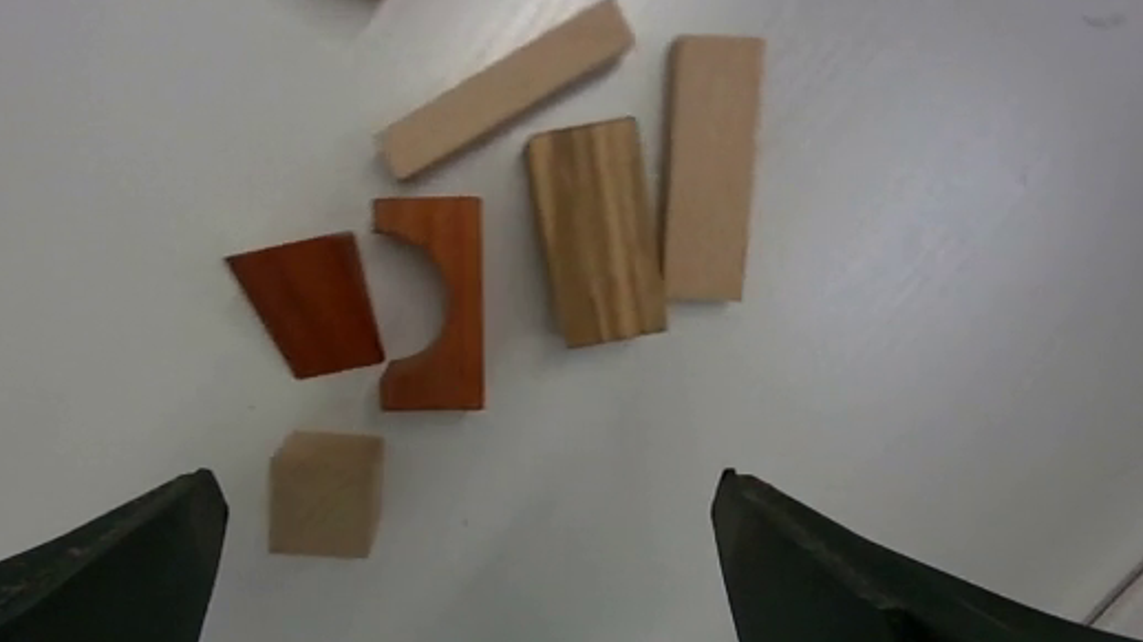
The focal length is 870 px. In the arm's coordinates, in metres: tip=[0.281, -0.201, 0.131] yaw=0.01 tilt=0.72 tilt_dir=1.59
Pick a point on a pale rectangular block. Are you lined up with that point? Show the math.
Pale rectangular block: pixel (594, 38)
Going straight down, the gripper lands at: (481, 398)
Offset right in the image ≈ 0.033 m
Offset up in the image ≈ 0.100 m
Image right, in the arm's axes = (cos(yaw), sin(yaw)) = (cos(0.01), sin(0.01)) = (1.000, 0.010)
Image up, in the arm's axes = (-sin(yaw), cos(yaw)) = (-0.010, 1.000)
Move = offset right × image right + offset up × image up = 0.033 × (1.000, 0.010) + 0.100 × (-0.010, 1.000) = (0.032, 0.100) m
New position = tip + move = (0.281, -0.201) + (0.032, 0.100) = (0.313, -0.101) m
Distance to move = √(0.032² + 0.100²) = 0.105 m
Lined up (within 0.02 m)? 0.105 ≥ 0.02, so no
